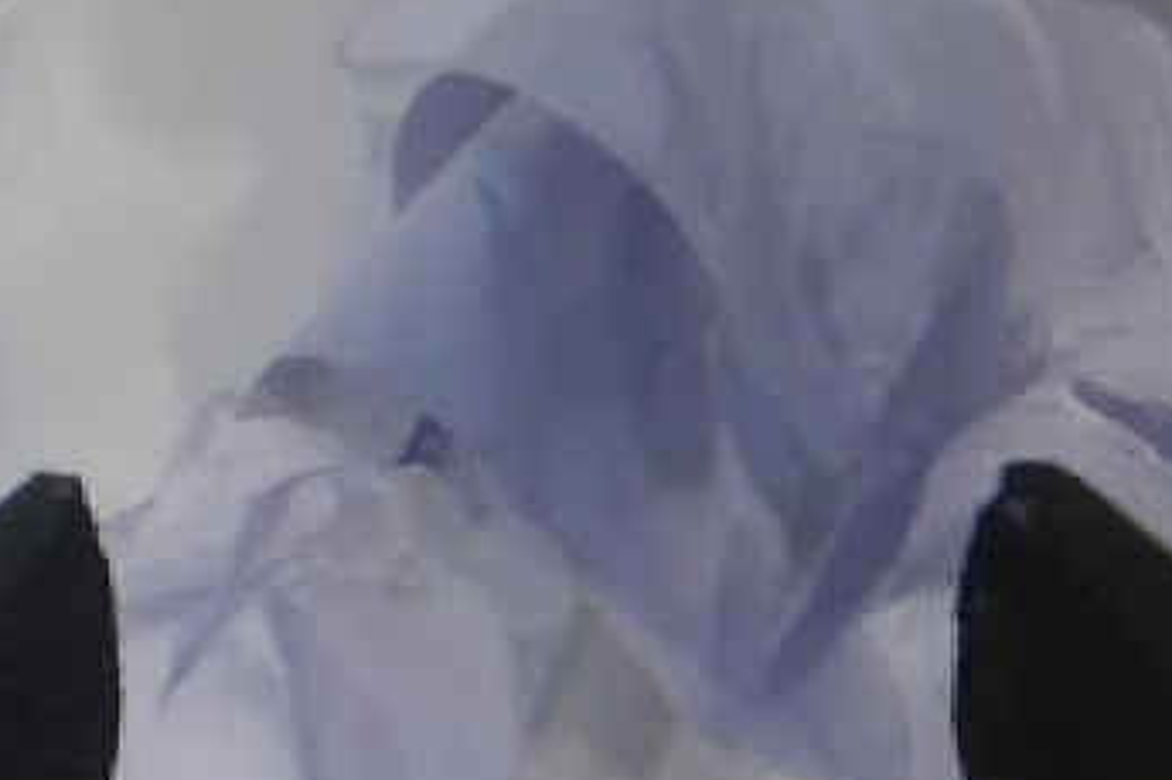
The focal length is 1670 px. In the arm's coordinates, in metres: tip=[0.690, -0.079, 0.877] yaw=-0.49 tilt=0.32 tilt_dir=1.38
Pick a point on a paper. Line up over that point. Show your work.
Paper: pixel (775, 441)
Where the gripper would land: (525, 514)
Gap right in the image ≈ 0.019 m
Gap up in the image ≈ 0.002 m
Image right, in the arm's axes = (cos(yaw), sin(yaw)) = (cos(-0.49), sin(-0.49)) = (0.882, -0.471)
Image up, in the arm's axes = (-sin(yaw), cos(yaw)) = (0.471, 0.882)
Move = gap right × image right + gap up × image up = 0.019 × (0.882, -0.471) + 0.002 × (0.471, 0.882) = (0.018, -0.007) m
Goal = tip + move = (0.690, -0.079) + (0.018, -0.007) = (0.708, -0.086) m
Distance to move = √(0.018² + (-0.007)²) = 0.019 m
Already lined up (within 0.02 m)? 0.019 < 0.02, so yes
